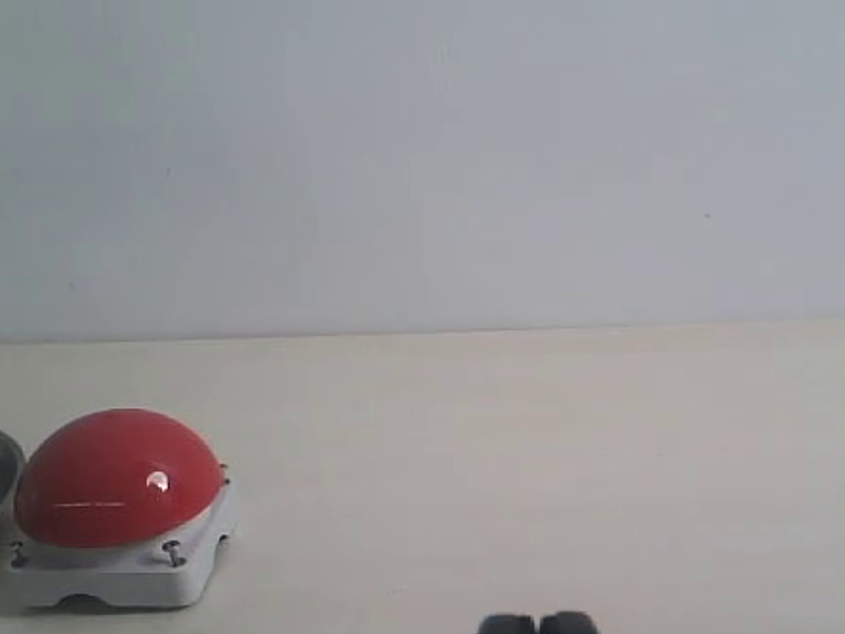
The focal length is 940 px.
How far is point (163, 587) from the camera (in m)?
0.40
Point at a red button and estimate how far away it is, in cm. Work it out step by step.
Position in the image: (121, 476)
Edge pixels: (119, 409), (119, 545)
Size in pixels = 545 − 409 = 136 px
Actual size ≈ 6.0 cm
Distance = focal length × actual size / size in pixels = 940 × 6.0 / 136 = 41.5 cm
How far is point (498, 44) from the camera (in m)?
0.58
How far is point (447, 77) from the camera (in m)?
0.59
